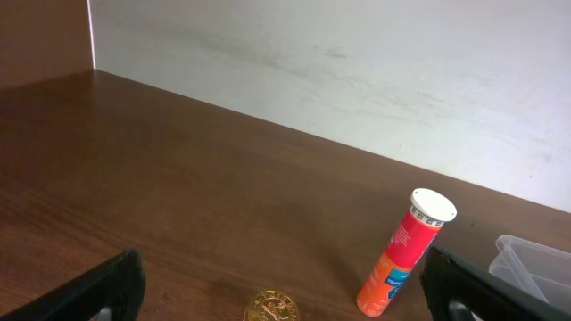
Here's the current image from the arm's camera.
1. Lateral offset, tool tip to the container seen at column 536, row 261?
240 mm right
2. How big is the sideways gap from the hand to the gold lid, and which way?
12 mm left
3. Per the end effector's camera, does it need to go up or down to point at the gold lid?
Down
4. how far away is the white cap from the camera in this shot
About 214 mm
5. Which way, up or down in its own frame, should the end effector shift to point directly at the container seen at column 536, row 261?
Down
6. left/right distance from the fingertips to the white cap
109 mm right
